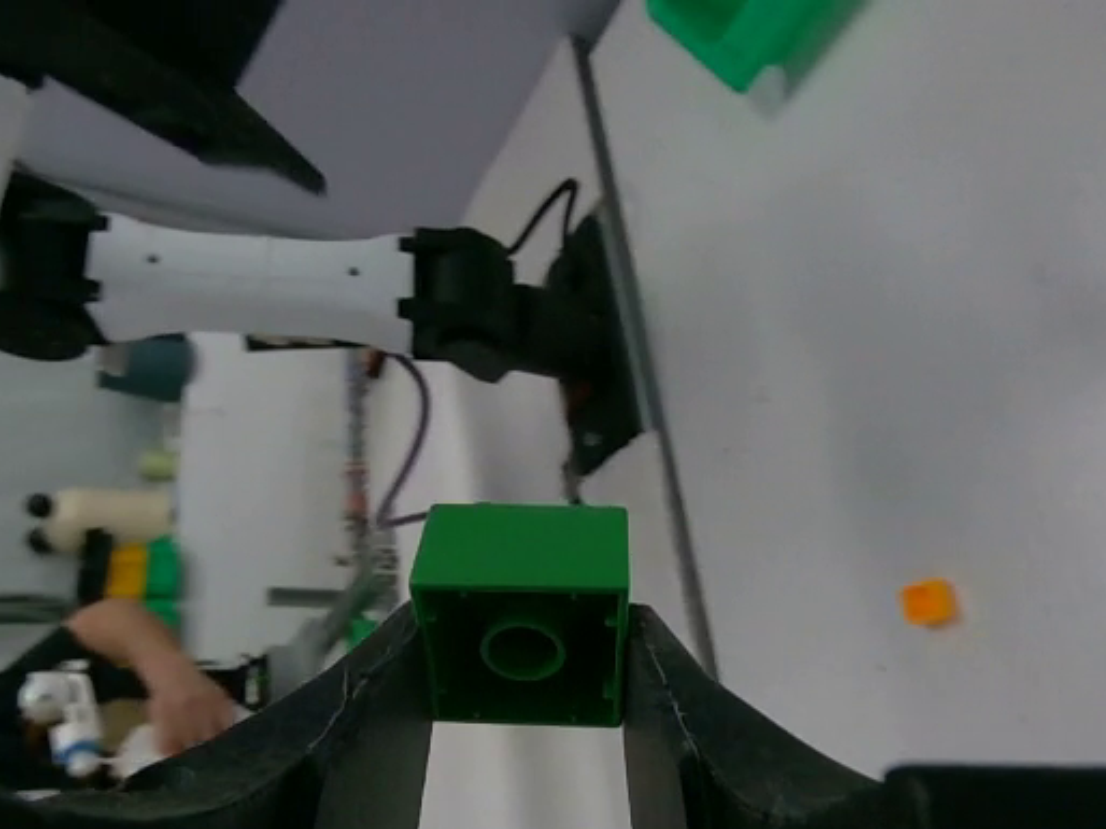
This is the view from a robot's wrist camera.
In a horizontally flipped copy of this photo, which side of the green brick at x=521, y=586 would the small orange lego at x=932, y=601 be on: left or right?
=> Left.
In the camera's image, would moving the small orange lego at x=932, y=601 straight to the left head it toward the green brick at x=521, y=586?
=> Yes.
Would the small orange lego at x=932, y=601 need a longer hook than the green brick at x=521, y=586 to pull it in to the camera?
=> Yes.
